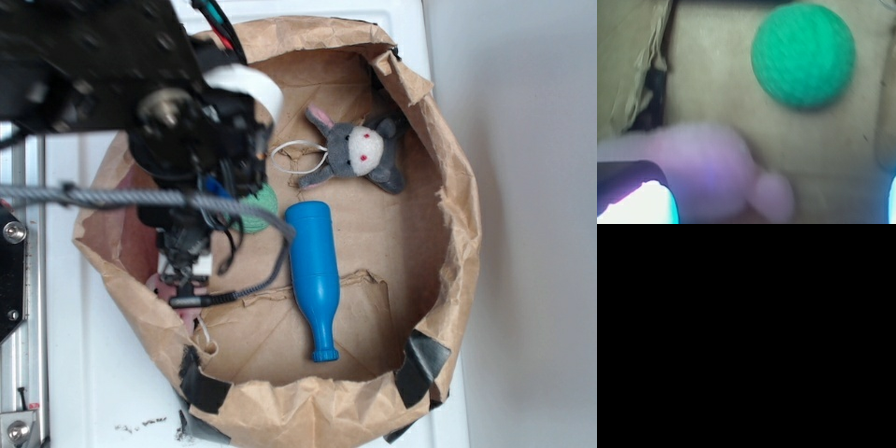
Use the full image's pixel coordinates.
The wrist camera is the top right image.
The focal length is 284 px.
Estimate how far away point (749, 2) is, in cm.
13.6
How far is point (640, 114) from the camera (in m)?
0.130
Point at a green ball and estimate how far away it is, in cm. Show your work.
Location: (802, 54)
Edges: (750, 55), (855, 55)
Size in the image = 855 - 750 = 105 px
Physical size ~ 4.1 cm
Distance from the camera = focal length * physical size / size in the image = 284 * 4.1 / 105 = 11.1 cm
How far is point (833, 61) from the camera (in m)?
0.103
